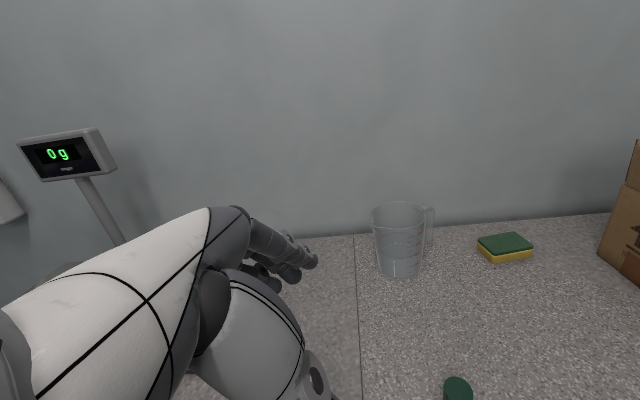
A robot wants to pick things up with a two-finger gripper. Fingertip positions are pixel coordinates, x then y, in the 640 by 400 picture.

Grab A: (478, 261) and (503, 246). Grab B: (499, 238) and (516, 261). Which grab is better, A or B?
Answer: B

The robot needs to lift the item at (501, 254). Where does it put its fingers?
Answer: [[472, 245], [511, 263]]

